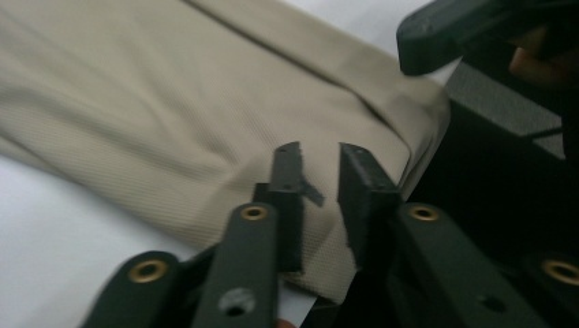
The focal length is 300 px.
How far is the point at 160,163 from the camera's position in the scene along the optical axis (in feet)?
0.368

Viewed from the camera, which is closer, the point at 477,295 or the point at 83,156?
the point at 477,295

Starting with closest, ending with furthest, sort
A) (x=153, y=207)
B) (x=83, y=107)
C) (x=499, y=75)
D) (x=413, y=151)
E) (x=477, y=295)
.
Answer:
(x=477, y=295) < (x=153, y=207) < (x=83, y=107) < (x=413, y=151) < (x=499, y=75)

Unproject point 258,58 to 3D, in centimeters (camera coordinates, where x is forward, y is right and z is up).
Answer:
(17.6, -1.8, 6.3)

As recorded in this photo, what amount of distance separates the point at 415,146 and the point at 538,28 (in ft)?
0.251

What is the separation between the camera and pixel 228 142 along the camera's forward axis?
0.127 metres

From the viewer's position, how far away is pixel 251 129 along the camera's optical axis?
0.137m

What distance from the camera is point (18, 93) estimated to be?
0.120m

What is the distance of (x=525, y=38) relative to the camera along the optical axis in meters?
0.153

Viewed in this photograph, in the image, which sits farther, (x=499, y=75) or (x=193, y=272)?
(x=499, y=75)

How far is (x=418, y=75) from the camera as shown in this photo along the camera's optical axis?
5.42 inches

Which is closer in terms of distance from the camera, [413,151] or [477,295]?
[477,295]

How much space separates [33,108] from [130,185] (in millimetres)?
57

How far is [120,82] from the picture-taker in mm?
140

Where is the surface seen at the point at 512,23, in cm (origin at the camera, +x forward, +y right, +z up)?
(13.0, 9.9, 6.2)

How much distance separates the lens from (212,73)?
161 mm

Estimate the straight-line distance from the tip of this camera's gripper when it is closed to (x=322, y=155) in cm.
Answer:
2.8

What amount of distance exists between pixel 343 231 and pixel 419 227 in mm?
48

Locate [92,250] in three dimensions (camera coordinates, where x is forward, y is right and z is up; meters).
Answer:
(0.113, -0.076, -0.033)

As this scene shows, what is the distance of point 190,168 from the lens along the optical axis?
0.374 ft

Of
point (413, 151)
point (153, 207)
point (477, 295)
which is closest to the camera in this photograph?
point (477, 295)

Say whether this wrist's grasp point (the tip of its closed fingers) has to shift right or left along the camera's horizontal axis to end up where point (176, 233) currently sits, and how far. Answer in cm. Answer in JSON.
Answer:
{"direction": "left", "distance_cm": 4.7}

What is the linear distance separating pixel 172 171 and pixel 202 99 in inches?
1.86

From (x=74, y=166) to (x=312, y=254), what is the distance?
89mm

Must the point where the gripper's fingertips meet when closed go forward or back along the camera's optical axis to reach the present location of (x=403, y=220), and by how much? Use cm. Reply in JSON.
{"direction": "back", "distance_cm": 4.4}

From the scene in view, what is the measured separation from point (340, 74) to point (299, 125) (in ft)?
0.169

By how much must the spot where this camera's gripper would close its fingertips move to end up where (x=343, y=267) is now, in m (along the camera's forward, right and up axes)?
(-0.009, 0.009, -0.034)
